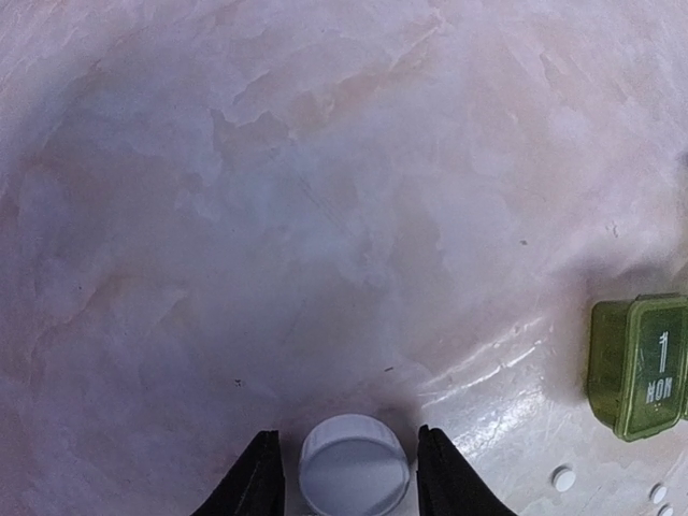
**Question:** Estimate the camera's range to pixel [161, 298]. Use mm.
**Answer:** 99 millimeters

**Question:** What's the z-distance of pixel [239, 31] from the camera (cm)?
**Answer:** 10.4 centimeters

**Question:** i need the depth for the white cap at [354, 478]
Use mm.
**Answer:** 85 millimeters

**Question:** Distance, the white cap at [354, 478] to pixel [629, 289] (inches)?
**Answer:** 4.1 inches

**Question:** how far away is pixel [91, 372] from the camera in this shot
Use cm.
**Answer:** 9.8 centimeters

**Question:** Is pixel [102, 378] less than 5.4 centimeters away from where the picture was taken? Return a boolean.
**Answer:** false

